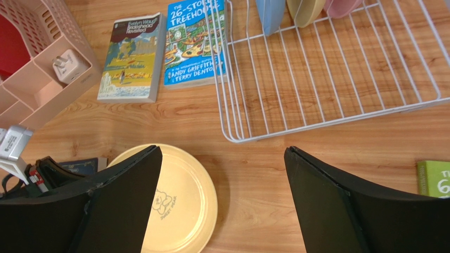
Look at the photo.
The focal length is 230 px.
After a pan to centre the dish rack @ (x=327, y=68) that stops halfway, on which side of centre does the dish rack @ (x=327, y=68) remain, left or right?
right
Could the gripper sweep through the whole left half of the photo and hit the green book @ (x=434, y=179)?
no
